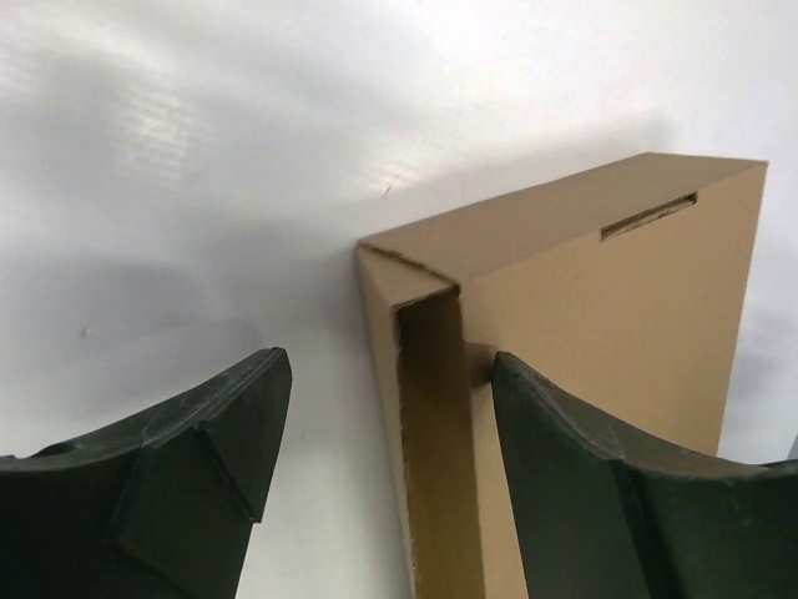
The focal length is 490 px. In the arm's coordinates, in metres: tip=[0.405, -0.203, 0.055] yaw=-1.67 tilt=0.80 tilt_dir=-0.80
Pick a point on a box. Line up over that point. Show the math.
Box: pixel (599, 287)
Spot straight below the gripper: (328, 316)
Gap right in the picture ≈ 0.076 m
Gap up in the picture ≈ 0.015 m
Picture right, in the arm's axes = (cos(yaw), sin(yaw)) = (cos(-1.67), sin(-1.67)) = (-0.099, -0.995)
Picture up, in the arm's axes = (-sin(yaw), cos(yaw)) = (0.995, -0.099)
Move = gap right · picture right + gap up · picture up = 0.076 · (-0.099, -0.995) + 0.015 · (0.995, -0.099) = (0.007, -0.077) m
Target = tip + move = (0.405, -0.203) + (0.007, -0.077) = (0.412, -0.280) m
Length of the move = √(0.007² + (-0.077)²) = 0.077 m
Lined up before the move (within 0.02 m)? 0.077 ≥ 0.02, so no
